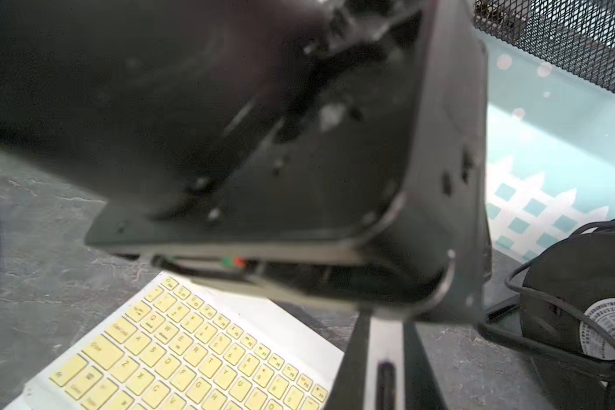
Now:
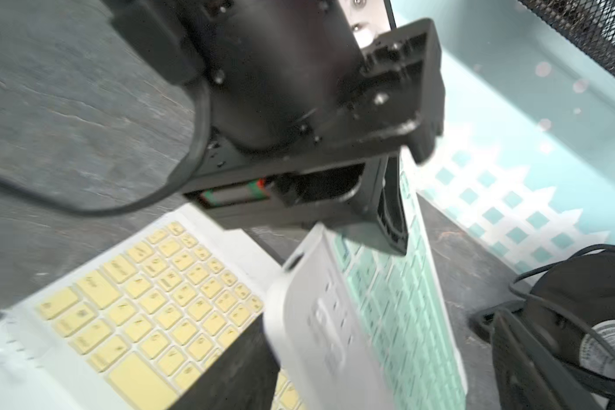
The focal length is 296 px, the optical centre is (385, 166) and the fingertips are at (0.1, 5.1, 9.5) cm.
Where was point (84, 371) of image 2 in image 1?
out of view
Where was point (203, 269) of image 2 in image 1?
[197, 317]
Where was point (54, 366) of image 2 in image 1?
out of view
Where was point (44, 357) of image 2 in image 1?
out of view
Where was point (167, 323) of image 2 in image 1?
[167, 372]
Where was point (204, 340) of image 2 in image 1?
[202, 383]
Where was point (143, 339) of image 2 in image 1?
[146, 391]
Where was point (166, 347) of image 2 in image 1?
[167, 395]
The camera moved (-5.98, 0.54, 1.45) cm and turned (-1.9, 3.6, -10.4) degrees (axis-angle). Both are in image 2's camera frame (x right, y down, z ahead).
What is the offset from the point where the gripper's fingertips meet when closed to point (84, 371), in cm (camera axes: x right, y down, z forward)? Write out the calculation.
In image 1: out of view, so can't triangulate
Depth ≈ 20.3 cm
Right of the camera ≈ -20.7 cm
Down from the camera ≈ 13.1 cm
Offset = (right, down, depth) - fingertips = (-20.7, 13.1, 20.3) - (0.1, 5.1, 9.5) = (-20.8, 8.0, 10.8) cm
Between the fingers? no
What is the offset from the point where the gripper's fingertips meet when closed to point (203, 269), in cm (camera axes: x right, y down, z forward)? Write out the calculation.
In image 1: (197, 317)
Lens distortion: small
With the camera's turn undone = (197, 317) rotated by (1.9, -3.6, 10.4) degrees = (148, 273)
Shift in x = 148 - 203 = -55 px
Pixels from centre = 148 - 385 = -237 px
Depth = (focal length × move right - pixels from centre × move ahead) / shift = (296 × (-5.98) - (-237) × 1.45) / (-55) = (-1770.08 - (-343.65)) / (-55) = -1426.43 / (-55) = 25.9 cm
Right of the camera ≈ -15.9 cm
Down from the camera ≈ 8.4 cm
Offset = (right, down, depth) - fingertips = (-15.9, 8.4, 25.9) - (0.1, 5.1, 9.5) = (-16.0, 3.3, 16.4) cm
Between the fingers? no
